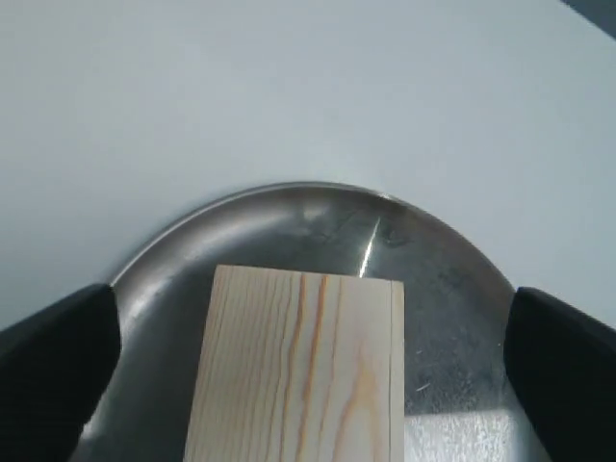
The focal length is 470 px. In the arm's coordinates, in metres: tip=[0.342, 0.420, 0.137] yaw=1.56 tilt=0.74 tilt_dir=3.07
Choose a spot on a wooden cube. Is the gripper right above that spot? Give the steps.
Wooden cube: at (304, 319)
Spot straight below the gripper: (297, 363)
Offset right in the picture ≈ 0.003 m
Offset up in the picture ≈ 0.016 m
Picture right, in the arm's axes = (cos(yaw), sin(yaw)) = (cos(1.56), sin(1.56)) = (0.011, 1.000)
Picture up, in the arm's axes = (-sin(yaw), cos(yaw)) = (-1.000, 0.011)
Move = offset right × picture right + offset up × picture up = 0.003 × (0.011, 1.000) + 0.016 × (-1.000, 0.011) = (-0.016, 0.003) m
Target = tip + move = (0.342, 0.420) + (-0.016, 0.003) = (0.326, 0.423) m
Distance to move = √((-0.016)² + 0.003²) = 0.016 m
Lined up (within 0.02 m)? 0.016 < 0.02, so yes
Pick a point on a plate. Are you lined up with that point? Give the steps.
Plate: at (289, 208)
Spot straight below the gripper: (297, 363)
Offset right in the picture ≈ -0.001 m
Offset up in the picture ≈ 0.096 m
Picture right, in the arm's axes = (cos(yaw), sin(yaw)) = (cos(1.56), sin(1.56)) = (0.011, 1.000)
Picture up, in the arm's axes = (-sin(yaw), cos(yaw)) = (-1.000, 0.011)
Move = offset right × picture right + offset up × picture up = -0.001 × (0.011, 1.000) + 0.096 × (-1.000, 0.011) = (-0.096, 0.000) m
Target = tip + move = (0.342, 0.420) + (-0.096, 0.000) = (0.246, 0.420) m
Distance to move = √((-0.096)² + 0.000²) = 0.096 m
Lined up (within 0.02 m)? 0.096 ≥ 0.02, so no
